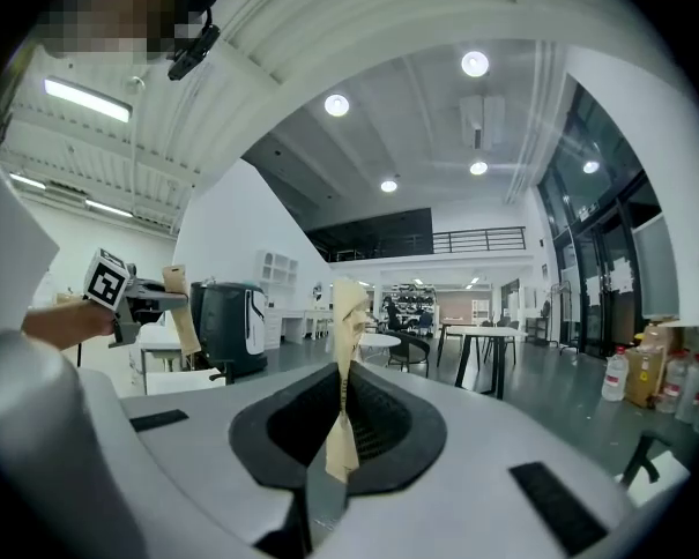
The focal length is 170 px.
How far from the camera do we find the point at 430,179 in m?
6.05

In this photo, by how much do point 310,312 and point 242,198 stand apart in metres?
3.03

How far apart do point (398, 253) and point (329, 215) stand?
3.87 m

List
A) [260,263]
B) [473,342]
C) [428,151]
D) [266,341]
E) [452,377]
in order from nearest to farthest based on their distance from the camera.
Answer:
1. [452,377]
2. [266,341]
3. [260,263]
4. [473,342]
5. [428,151]

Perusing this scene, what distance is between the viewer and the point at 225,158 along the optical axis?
56.73 inches

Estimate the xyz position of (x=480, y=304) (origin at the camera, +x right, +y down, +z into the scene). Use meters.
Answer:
(7.284, 1.403, 8.411)

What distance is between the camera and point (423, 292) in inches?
234.94

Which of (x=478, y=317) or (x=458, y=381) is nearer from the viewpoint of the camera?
(x=458, y=381)

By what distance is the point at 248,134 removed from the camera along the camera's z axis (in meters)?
1.19

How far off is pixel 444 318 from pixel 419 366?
809.2cm

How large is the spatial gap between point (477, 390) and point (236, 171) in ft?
17.16

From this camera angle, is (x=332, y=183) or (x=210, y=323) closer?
(x=210, y=323)

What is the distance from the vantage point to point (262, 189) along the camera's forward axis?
134.07 inches

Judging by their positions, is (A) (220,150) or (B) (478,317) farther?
(B) (478,317)

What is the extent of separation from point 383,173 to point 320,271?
4684mm

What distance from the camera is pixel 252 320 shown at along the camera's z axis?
1910 mm

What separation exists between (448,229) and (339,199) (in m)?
5.20

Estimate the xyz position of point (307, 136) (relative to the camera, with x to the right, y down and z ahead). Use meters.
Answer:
(-1.382, -4.820, 4.794)

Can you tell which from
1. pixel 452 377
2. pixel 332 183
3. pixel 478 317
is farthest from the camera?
pixel 478 317

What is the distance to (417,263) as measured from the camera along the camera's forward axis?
19.802 feet

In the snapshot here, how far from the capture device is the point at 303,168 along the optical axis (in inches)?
239.18

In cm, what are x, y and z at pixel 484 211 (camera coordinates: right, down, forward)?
(493.1, -243.9, 519.6)

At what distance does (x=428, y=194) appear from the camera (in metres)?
6.25
